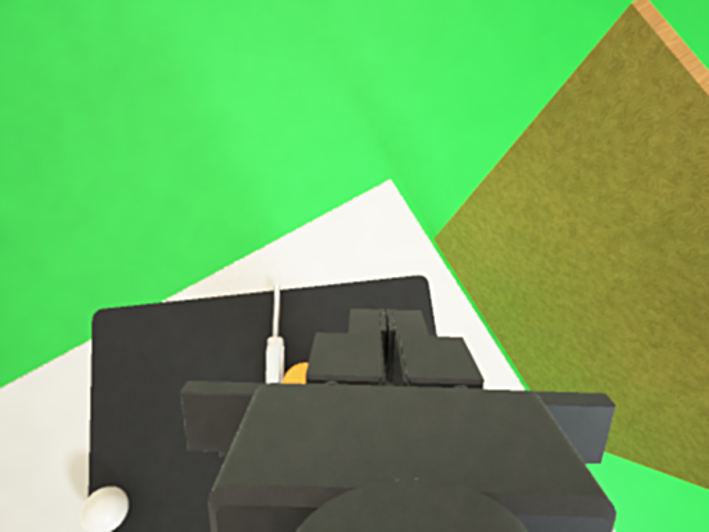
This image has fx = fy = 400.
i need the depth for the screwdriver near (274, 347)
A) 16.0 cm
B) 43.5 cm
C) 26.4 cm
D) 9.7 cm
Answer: B
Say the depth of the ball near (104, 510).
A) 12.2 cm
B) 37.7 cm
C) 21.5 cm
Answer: B
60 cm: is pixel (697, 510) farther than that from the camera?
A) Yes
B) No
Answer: A
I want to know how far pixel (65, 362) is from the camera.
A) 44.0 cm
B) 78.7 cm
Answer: A
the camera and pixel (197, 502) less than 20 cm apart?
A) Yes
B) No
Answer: B
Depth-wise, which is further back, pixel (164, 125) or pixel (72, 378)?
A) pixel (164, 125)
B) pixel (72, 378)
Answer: A
